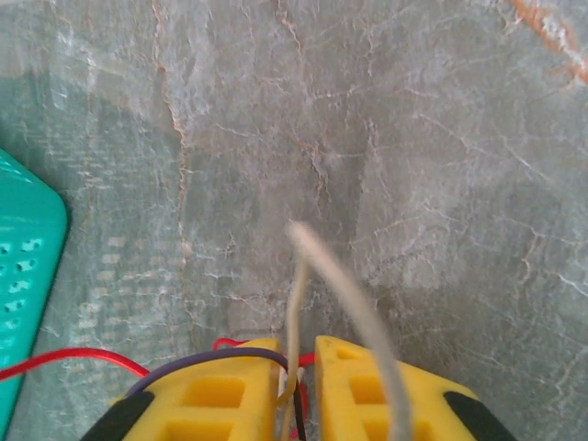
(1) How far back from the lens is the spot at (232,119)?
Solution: approx. 13.2 cm
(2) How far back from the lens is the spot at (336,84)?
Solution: approx. 11.3 cm
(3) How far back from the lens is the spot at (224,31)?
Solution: approx. 13.4 cm
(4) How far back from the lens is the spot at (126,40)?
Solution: approx. 16.1 cm
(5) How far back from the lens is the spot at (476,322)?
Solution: approx. 9.4 cm
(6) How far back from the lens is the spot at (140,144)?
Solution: approx. 15.5 cm
